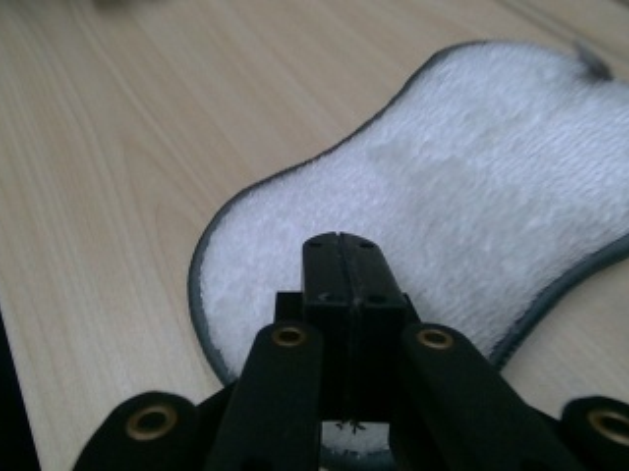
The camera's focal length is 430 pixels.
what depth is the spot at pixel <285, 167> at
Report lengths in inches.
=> 6.7 inches
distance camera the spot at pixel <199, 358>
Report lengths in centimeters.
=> 13.8 centimeters
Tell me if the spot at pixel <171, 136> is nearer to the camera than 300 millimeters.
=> yes
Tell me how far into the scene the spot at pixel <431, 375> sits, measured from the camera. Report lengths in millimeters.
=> 61 millimeters
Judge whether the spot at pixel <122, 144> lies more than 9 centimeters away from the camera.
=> yes
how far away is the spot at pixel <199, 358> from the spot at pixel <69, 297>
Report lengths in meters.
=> 0.058 meters
